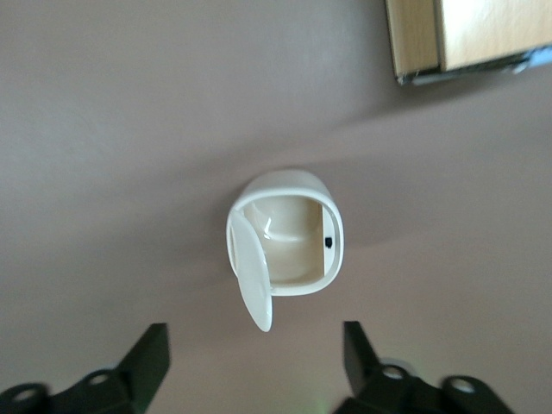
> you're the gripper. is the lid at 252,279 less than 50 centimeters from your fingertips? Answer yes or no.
Yes
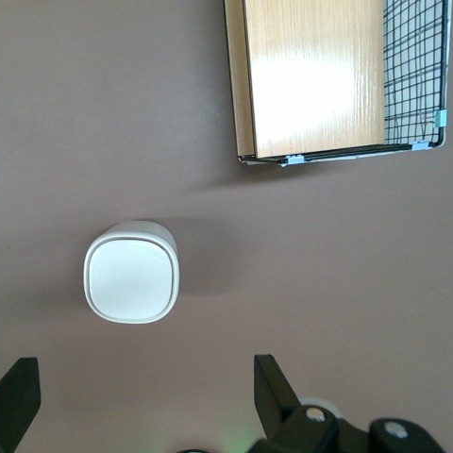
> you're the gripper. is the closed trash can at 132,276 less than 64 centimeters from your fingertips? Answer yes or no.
Yes
